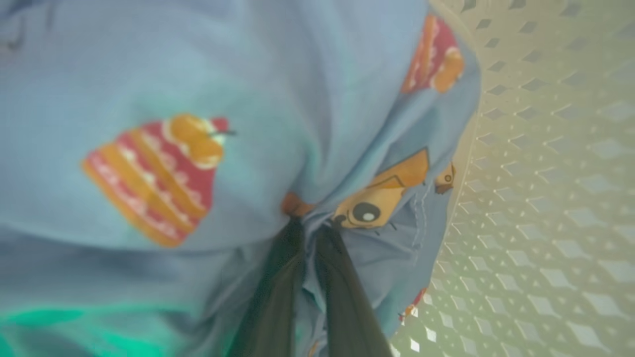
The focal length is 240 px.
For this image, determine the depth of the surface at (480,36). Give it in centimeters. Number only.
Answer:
9.3
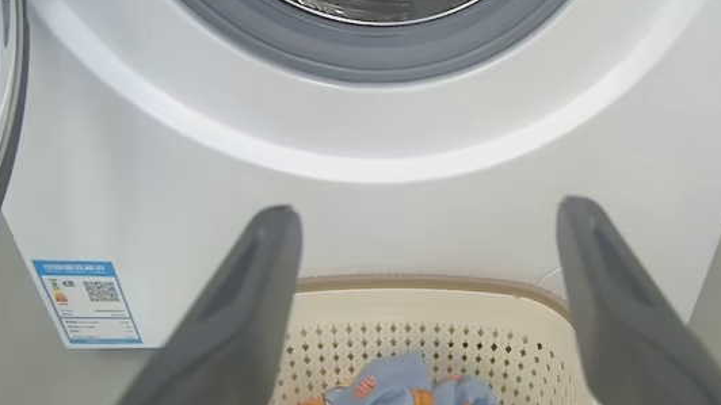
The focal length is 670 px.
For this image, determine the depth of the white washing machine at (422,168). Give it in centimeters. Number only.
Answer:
50.3
